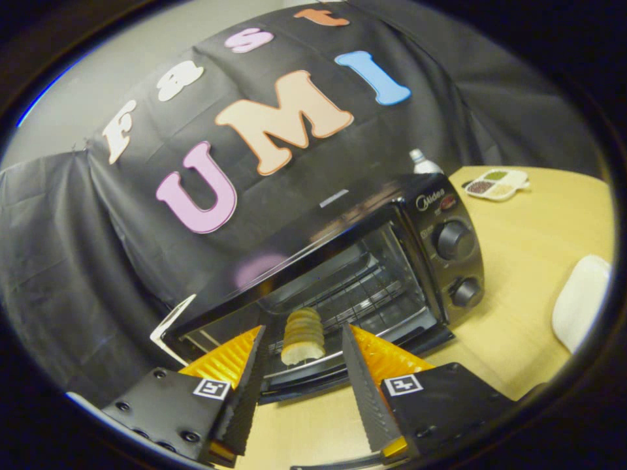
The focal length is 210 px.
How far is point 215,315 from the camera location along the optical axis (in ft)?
0.541

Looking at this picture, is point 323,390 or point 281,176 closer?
point 323,390

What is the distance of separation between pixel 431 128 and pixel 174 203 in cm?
95.5

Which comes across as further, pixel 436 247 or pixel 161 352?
pixel 161 352

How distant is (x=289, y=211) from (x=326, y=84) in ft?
1.658

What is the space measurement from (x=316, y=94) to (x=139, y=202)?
79.9 cm

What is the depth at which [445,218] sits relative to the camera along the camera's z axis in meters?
0.151

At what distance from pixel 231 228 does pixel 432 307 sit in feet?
2.071

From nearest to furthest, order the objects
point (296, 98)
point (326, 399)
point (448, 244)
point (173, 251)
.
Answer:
point (448, 244) < point (326, 399) < point (296, 98) < point (173, 251)

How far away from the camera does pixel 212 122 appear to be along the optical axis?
560mm

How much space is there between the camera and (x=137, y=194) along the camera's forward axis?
2.085ft

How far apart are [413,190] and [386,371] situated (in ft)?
0.458

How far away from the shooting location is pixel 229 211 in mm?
652

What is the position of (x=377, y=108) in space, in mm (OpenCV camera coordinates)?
(209, -470, 550)

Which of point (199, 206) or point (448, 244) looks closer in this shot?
point (448, 244)

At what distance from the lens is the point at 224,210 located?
651 millimetres

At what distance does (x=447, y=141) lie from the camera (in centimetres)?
58.4

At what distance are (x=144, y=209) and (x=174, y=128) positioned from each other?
1.247 ft

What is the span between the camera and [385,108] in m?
0.550

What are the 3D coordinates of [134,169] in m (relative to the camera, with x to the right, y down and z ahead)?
(-0.731, -0.325, 0.610)

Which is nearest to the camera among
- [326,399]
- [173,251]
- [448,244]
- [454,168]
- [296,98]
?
[448,244]

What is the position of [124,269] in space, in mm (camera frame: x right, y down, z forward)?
(-817, 162, 642)

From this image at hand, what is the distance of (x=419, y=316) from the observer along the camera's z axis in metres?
0.215
